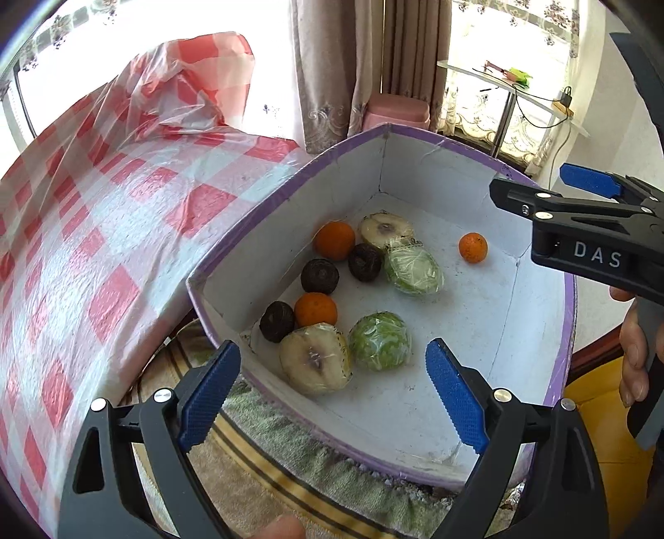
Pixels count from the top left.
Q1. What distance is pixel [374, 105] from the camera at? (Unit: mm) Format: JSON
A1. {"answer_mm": 911}

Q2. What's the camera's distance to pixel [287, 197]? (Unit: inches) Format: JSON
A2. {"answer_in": 8}

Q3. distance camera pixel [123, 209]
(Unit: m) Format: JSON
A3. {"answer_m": 0.21}

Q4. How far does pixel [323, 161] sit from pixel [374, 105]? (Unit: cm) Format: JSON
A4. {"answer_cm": 93}

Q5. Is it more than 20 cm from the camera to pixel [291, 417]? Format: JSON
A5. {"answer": false}

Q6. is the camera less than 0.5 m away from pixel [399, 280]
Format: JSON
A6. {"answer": true}

